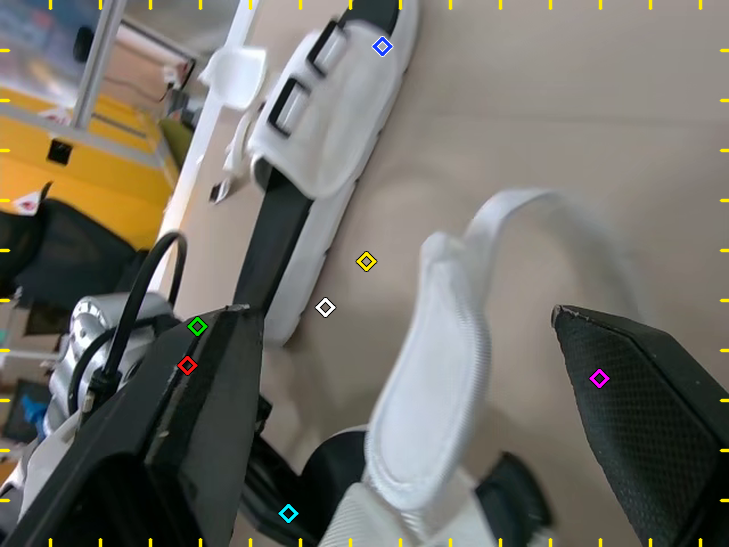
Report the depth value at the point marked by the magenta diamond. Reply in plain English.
Seen from the camera, the point marked by the magenta diamond lies at a depth of 84 mm.

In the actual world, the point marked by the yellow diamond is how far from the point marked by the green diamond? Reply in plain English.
From the point marked by the yellow diamond to the point marked by the green diamond it is 203 mm.

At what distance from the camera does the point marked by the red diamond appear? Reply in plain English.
The point marked by the red diamond is at a depth of 68 mm.

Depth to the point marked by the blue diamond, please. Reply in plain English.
The estimated depth of the point marked by the blue diamond from the camera is 269 mm.

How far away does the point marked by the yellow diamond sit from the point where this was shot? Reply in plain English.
From the lens, the point marked by the yellow diamond is about 279 mm away.

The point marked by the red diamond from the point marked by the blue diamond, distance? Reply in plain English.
From the point marked by the red diamond to the point marked by the blue diamond it is 257 mm.

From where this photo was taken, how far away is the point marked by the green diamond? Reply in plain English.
The scene depth at the point marked by the green diamond is 79 mm.

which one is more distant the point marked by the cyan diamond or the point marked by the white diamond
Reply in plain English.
From the camera's viewpoint, the farther of the point marked by the cyan diamond and the point marked by the white diamond is the point marked by the white diamond.

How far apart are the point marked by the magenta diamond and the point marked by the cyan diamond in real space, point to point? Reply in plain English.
Straight-line distance, the point marked by the magenta diamond to the point marked by the cyan diamond: 189 mm.

